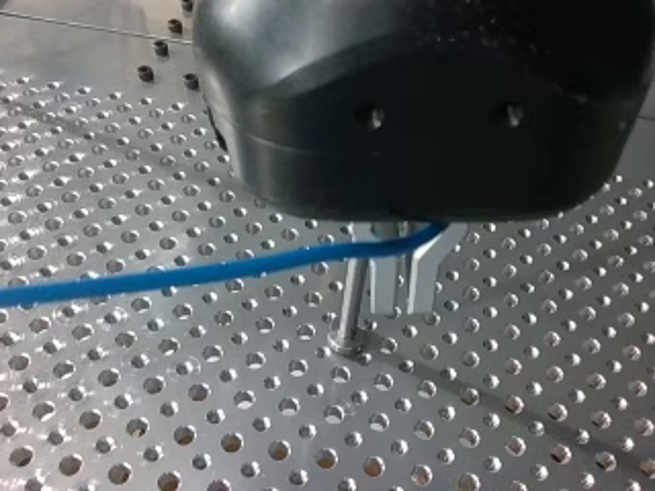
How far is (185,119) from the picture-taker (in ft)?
1.295

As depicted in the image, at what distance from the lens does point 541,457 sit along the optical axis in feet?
0.871

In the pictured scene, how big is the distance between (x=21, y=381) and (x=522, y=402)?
222mm

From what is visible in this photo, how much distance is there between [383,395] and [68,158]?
226 mm

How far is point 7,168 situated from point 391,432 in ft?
0.838

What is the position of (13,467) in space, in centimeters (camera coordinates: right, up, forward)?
(-12.4, -8.8, 25.0)

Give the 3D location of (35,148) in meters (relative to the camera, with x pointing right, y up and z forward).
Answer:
(-0.167, 0.056, 0.368)

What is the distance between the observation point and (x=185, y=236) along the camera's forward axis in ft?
1.092

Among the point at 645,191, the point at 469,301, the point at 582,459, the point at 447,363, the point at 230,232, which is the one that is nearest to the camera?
the point at 582,459

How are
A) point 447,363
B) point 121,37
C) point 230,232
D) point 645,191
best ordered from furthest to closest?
point 121,37, point 645,191, point 230,232, point 447,363

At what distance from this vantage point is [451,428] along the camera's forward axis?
272 millimetres

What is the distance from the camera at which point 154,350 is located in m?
0.288

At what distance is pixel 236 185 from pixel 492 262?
151 mm

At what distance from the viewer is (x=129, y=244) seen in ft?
1.073

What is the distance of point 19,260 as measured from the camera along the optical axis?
31.6 cm

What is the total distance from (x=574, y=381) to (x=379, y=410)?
95 mm

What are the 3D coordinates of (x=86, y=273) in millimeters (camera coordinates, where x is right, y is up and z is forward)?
(-119, -14, 314)

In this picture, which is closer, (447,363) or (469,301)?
(447,363)

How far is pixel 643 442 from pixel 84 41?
41.8 cm

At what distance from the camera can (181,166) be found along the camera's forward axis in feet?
1.205

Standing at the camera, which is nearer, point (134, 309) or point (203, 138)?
point (134, 309)

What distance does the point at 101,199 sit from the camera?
0.346m

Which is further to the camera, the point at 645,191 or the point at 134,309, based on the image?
the point at 645,191
